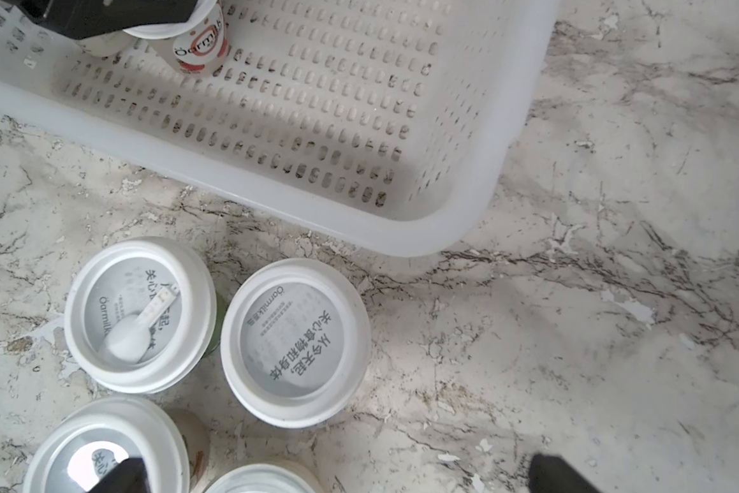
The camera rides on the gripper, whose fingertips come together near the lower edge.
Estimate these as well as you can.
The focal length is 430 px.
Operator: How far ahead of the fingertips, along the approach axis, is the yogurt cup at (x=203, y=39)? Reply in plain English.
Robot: About 23.4 cm.
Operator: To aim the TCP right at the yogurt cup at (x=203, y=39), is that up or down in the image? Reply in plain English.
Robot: Up.
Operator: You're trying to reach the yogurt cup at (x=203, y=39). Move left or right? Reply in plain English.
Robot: My answer: left.
